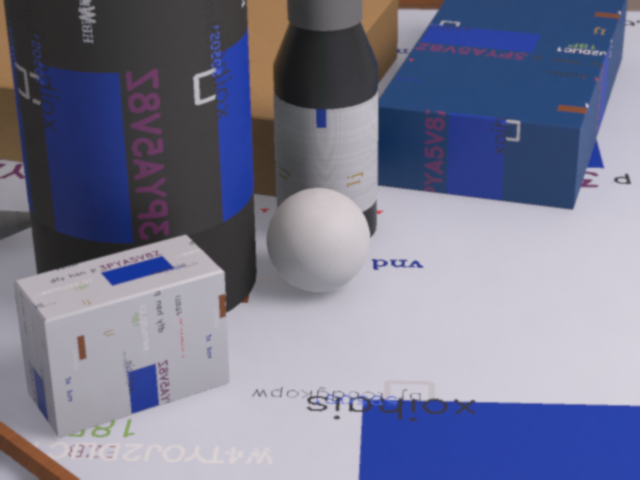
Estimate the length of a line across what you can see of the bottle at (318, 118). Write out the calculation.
Physical span ≈ 4.2 cm
Opposite edges: (274, 118), (377, 118)
Span in pixels = 377 - 274 = 103 px
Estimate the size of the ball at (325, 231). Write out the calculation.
Physical span ≈ 4.0 cm
Opposite edges: (281, 276), (354, 203)
Span in pixels = √((354 - 281)² + (276 - 203)²) = 103 px
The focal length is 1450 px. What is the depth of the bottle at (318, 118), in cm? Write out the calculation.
Depth = focal length · physical span / span in pixels = 1450 · 4.2 / 103 = 59.1 cm
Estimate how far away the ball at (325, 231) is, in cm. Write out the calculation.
Depth = focal length · physical span / span in pixels = 1450 · 4.0 / 103 = 56.3 cm
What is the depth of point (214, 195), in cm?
53.5
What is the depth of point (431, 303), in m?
0.567
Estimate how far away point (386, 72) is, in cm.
77.3
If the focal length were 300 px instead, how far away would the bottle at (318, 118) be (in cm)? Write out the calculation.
Depth = focal length · physical span / span in pixels = 300 · 4.2 / 103 = 12.2 cm
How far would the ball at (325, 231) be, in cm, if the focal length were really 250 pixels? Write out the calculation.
Depth = focal length · physical span / span in pixels = 250 · 4.0 / 103 = 9.7 cm
